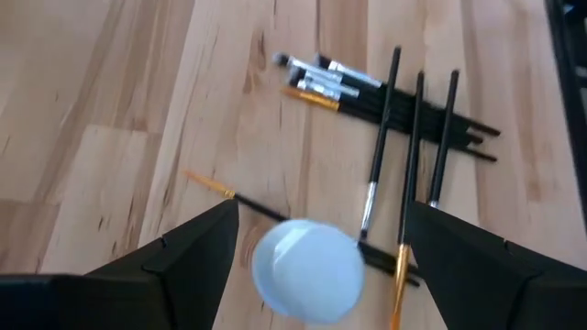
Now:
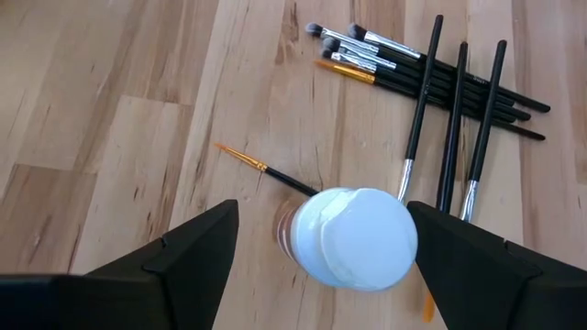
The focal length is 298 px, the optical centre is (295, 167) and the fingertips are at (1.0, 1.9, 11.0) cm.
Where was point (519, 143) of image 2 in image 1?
[474, 164]
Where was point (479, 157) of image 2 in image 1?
[438, 178]
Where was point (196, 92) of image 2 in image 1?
[165, 120]
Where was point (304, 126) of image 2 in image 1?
[271, 153]
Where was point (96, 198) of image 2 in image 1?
[58, 230]
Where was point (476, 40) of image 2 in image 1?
[432, 70]
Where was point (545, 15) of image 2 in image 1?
[492, 47]
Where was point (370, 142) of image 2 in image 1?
[335, 167]
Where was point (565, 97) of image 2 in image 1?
[513, 122]
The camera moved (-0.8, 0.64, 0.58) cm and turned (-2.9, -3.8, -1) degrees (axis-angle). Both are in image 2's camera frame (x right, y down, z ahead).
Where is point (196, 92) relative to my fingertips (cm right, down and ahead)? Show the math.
Match in image 1: (165, 120)
Lens distortion: small
Without the rotation = (165, 120) rotated by (2.9, 3.8, 1) degrees = (188, 104)
Shift in y = 104 - 92 = 12 px
Pixels from centre = 104 - 167 = -63 px
Depth = (focal length * move down - pixels from centre * move ahead) / shift = (298 * 0.64 - (-63) * 0.58) / 12 = (190.72 - (-36.54)) / 12 = 227.26 / 12 = 18.9 cm
Right of the camera = (x - centre x) * depth / focal length = (196 - 295) * 18.9 / 298 = -6.3 cm
Down from the camera = (y - centre y) * depth / focal length = (92 - 167) * 18.9 / 298 = -4.8 cm
From the fingertips = (right, down, depth) - fingertips = (-6.3, -4.8, 18.9) - (1.0, 1.9, 11.0) = (-7.3, -6.7, 7.9) cm
Between the fingers? no
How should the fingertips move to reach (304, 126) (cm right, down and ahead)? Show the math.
Match in image 1: (271, 153)
Lens distortion: small
Without the rotation = (271, 153) rotated by (2.9, 3.8, 1) degrees = (291, 138)
Shift in x = 291 - 304 = -13 px
Pixels from centre = 291 - 295 = -4 px
Depth = (focal length * move right - pixels from centre * move ahead) / shift = (298 * (-0.8) - (-4) * 0.58) / (-13) = (-238.4 - (-2.32)) / (-13) = -236.08 / (-13) = 18.2 cm
Right of the camera = (x - centre x) * depth / focal length = (304 - 295) * 18.2 / 298 = 0.5 cm
Down from the camera = (y - centre y) * depth / focal length = (126 - 167) * 18.2 / 298 = -2.5 cm
From the fingertips = (right, down, depth) - fingertips = (0.5, -2.5, 18.2) - (1.0, 1.9, 11.0) = (-0.5, -4.4, 7.2) cm
Between the fingers? no
